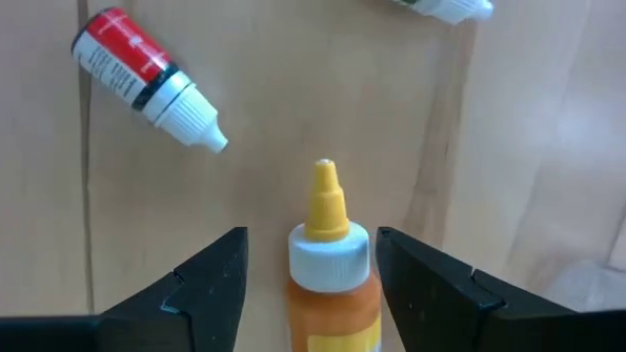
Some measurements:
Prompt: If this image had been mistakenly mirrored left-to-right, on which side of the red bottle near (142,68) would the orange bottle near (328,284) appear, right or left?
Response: left

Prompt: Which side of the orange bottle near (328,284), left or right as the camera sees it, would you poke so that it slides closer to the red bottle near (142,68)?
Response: right

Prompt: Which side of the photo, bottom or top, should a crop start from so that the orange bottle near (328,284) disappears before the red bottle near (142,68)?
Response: bottom

